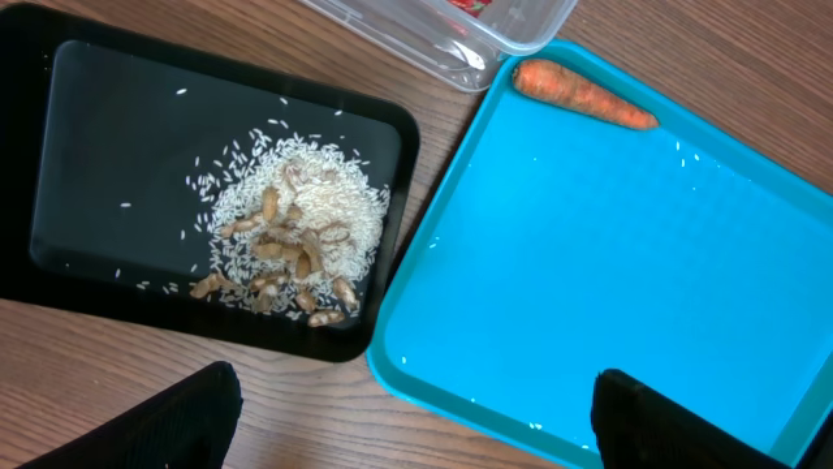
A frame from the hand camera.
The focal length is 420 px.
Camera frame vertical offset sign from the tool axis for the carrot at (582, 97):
up
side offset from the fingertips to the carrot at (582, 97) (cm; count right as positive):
+12
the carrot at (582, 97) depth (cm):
30
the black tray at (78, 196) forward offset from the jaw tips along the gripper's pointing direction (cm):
21
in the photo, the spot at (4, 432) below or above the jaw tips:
below
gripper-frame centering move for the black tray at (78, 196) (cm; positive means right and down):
[-25, +4]
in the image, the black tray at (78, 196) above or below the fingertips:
above
